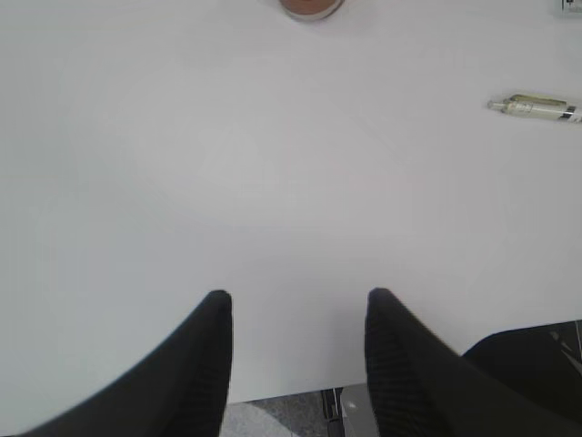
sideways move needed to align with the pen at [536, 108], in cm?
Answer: 18.0 right
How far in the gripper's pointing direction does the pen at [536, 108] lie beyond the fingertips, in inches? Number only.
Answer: 9.6
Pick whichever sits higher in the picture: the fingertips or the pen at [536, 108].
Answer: the pen at [536, 108]
